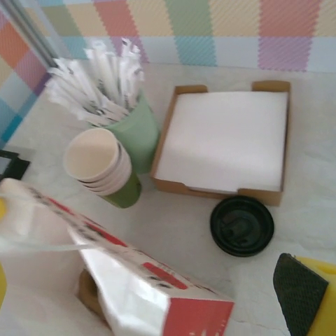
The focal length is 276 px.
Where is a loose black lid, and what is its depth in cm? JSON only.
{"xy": [241, 225], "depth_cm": 41.7}
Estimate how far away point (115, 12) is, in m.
0.606
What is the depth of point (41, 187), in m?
0.619
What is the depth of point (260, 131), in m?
0.458
